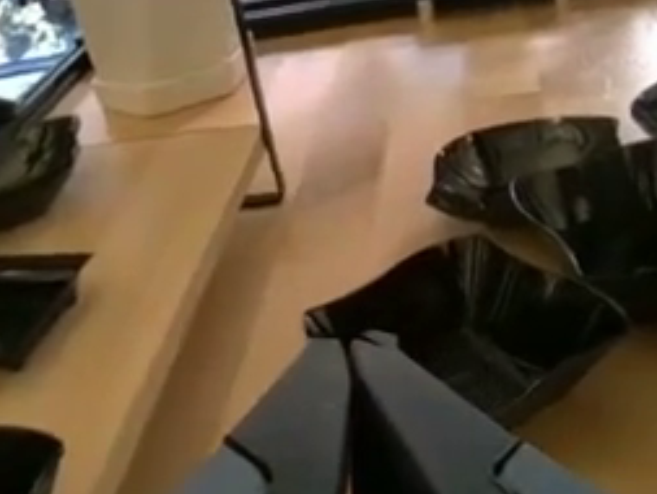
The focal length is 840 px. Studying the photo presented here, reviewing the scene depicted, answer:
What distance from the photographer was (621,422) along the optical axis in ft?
0.947

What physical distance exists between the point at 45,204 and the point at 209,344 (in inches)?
4.26

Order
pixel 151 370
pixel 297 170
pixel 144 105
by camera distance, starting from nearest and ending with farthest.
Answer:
1. pixel 151 370
2. pixel 297 170
3. pixel 144 105

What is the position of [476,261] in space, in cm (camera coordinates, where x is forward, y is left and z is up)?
(32.9, -5.6, -0.5)

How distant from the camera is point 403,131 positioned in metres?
0.526

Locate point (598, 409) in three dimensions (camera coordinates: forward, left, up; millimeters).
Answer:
(295, -92, -55)

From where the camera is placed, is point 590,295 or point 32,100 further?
point 32,100

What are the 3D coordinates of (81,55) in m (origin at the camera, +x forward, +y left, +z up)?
(0.739, 0.223, 0.172)

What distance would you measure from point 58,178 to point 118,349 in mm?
139

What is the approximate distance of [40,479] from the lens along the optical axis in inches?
8.11

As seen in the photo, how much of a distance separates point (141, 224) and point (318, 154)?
0.564 feet

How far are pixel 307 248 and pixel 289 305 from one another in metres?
0.049

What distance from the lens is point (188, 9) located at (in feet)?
1.912

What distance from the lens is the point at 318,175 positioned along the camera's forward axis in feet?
1.624

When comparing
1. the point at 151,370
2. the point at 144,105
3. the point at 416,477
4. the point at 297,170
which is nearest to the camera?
the point at 416,477

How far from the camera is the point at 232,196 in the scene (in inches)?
15.22

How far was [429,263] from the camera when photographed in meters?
0.330

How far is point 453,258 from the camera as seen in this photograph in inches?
13.02

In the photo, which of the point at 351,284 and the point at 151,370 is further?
the point at 351,284

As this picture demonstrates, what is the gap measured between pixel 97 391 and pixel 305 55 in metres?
0.462

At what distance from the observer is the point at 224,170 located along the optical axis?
0.411m

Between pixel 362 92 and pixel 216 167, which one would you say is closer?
pixel 216 167
